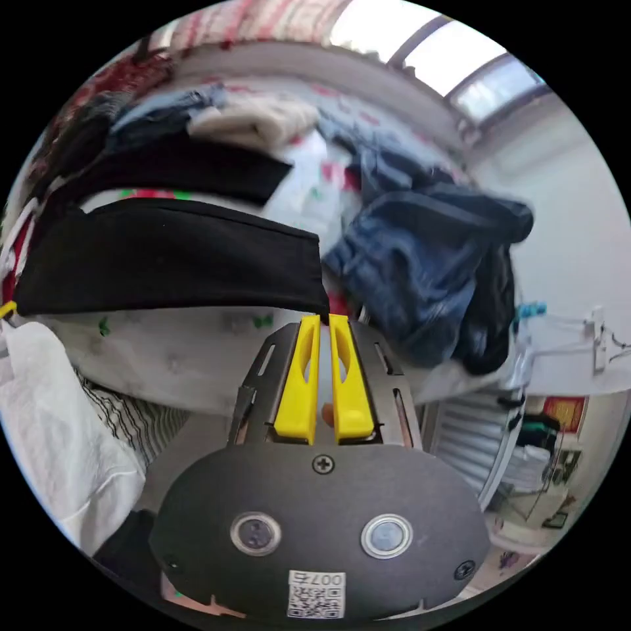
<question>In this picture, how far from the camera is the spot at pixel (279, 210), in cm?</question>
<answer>Approximately 35.1cm.</answer>
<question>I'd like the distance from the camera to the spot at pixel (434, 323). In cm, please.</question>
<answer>It's roughly 28.8cm from the lens.</answer>
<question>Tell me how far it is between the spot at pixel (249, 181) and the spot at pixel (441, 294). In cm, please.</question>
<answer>My estimate is 47.5cm.</answer>
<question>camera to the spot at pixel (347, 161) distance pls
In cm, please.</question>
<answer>46.1cm.</answer>
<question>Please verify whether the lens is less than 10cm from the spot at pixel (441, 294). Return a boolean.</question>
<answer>false</answer>
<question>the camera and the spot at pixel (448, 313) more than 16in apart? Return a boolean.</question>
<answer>false</answer>
